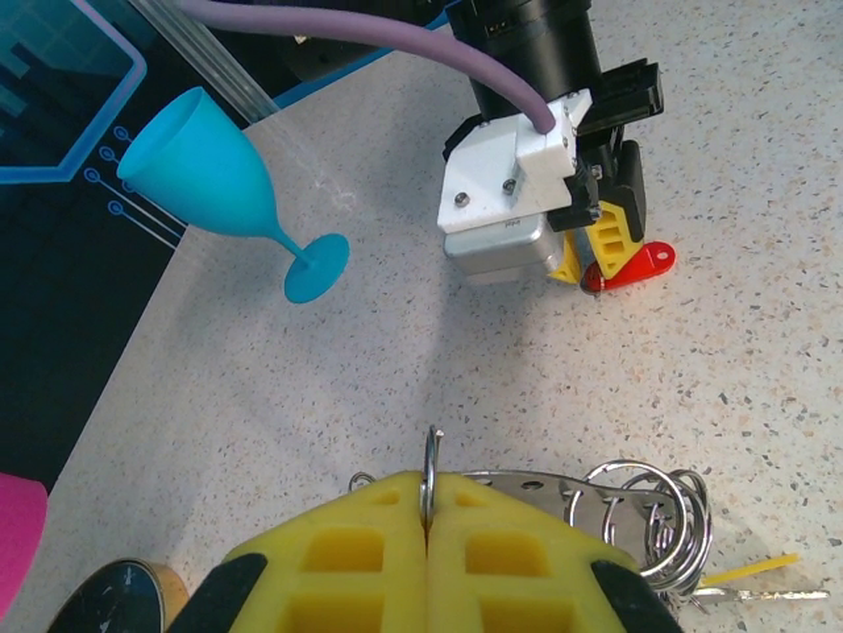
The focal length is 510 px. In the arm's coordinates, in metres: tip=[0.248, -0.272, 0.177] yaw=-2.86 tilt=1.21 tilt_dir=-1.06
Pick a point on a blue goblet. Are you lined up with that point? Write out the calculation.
Blue goblet: at (191, 161)
Spot straight below the gripper: (649, 622)
Gap right in the picture ≈ -0.184 m
Gap up in the picture ≈ 0.252 m
Picture right, in the arm's axes = (cos(yaw), sin(yaw)) = (cos(-2.86), sin(-2.86)) = (-0.961, -0.278)
Picture up, in the arm's axes = (-sin(yaw), cos(yaw)) = (0.278, -0.961)
Move = gap right × picture right + gap up × picture up = -0.184 × (-0.961, -0.278) + 0.252 × (0.278, -0.961) = (0.247, -0.191) m
New position = tip + move = (0.248, -0.272) + (0.247, -0.191) = (0.495, -0.463) m
Distance to move = √(0.247² + (-0.191)²) = 0.312 m
Lined up (within 0.02 m)? 0.312 ≥ 0.02, so no
